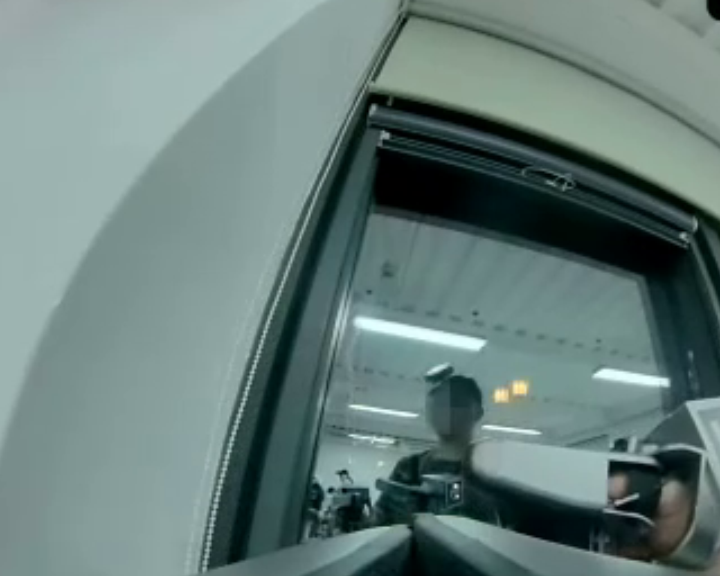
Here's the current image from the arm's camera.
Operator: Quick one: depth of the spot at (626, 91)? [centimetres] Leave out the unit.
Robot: 91.7
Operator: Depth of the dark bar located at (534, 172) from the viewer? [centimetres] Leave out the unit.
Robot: 63.6
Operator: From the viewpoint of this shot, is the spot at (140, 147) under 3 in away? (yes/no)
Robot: no
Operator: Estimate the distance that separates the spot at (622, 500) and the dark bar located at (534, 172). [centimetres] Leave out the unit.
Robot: 66.1
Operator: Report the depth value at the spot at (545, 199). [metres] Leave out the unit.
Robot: 0.643
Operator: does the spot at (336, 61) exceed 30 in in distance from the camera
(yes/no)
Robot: no
